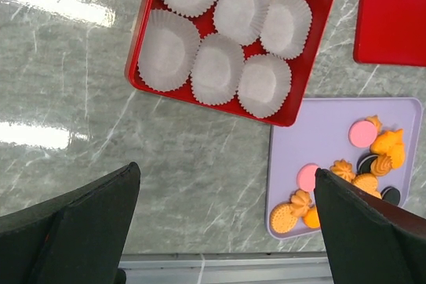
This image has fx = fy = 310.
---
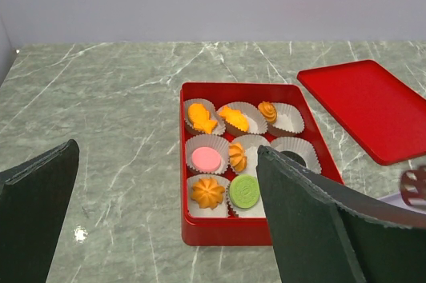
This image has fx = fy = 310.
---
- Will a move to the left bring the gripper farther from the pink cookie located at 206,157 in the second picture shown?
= yes
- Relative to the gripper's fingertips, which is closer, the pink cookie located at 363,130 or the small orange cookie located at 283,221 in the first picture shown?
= small orange cookie
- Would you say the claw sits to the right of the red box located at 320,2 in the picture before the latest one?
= no
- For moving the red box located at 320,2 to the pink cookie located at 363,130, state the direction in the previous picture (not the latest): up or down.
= down
